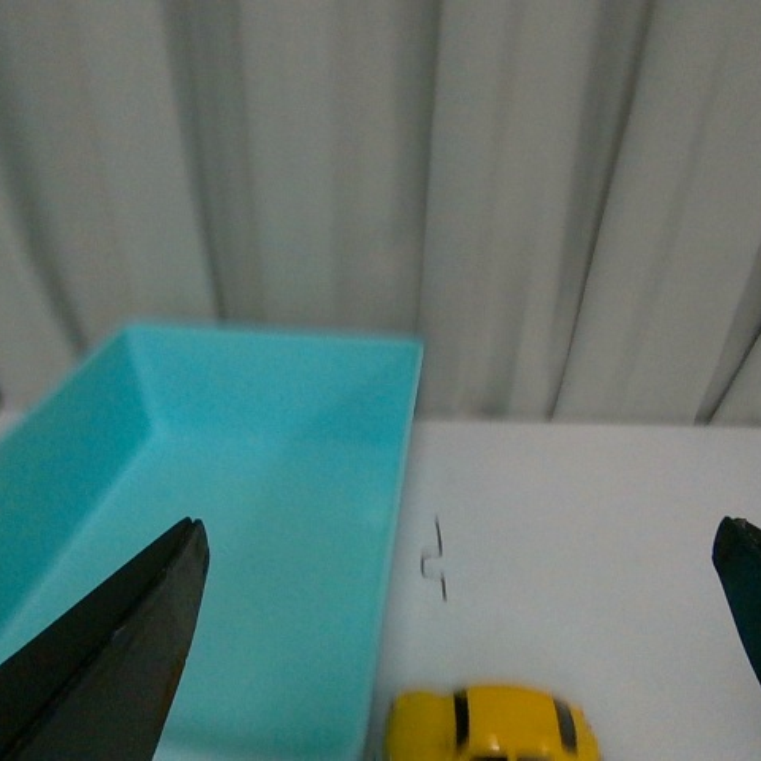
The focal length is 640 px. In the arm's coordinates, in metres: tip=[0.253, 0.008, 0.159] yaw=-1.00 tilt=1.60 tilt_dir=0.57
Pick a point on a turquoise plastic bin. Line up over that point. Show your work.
Turquoise plastic bin: pixel (273, 653)
Going straight down, the gripper lands: below the picture
Error right in the picture ≈ -0.071 m
Error up in the picture ≈ 0.172 m
Picture right, in the arm's axes = (cos(yaw), sin(yaw)) = (cos(-1.00), sin(-1.00)) = (0.540, -0.841)
Picture up, in the arm's axes = (-sin(yaw), cos(yaw)) = (0.841, 0.540)
Move = error right · picture right + error up · picture up = -0.071 · (0.540, -0.841) + 0.172 · (0.841, 0.540) = (0.106, 0.153) m
Target = tip + move = (0.253, 0.008) + (0.106, 0.153) = (0.359, 0.161) m
Distance to move = √(0.106² + 0.153²) = 0.186 m
Already lined up (within 0.02 m)? 0.186 ≥ 0.02, so no
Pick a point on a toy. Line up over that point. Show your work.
Toy: pixel (492, 722)
Going straight down, the gripper lands: below the picture
Error right in the picture ≈ 0.046 m
Error up in the picture ≈ 0.112 m
Picture right, in the arm's axes = (cos(yaw), sin(yaw)) = (cos(-1.00), sin(-1.00)) = (0.540, -0.841)
Picture up, in the arm's axes = (-sin(yaw), cos(yaw)) = (0.841, 0.540)
Move = error right · picture right + error up · picture up = 0.046 · (0.540, -0.841) + 0.112 · (0.841, 0.540) = (0.119, 0.022) m
Target = tip + move = (0.253, 0.008) + (0.119, 0.022) = (0.372, 0.030) m
Distance to move = √(0.119² + 0.022²) = 0.121 m
Already lined up (within 0.02 m)? 0.121 ≥ 0.02, so no
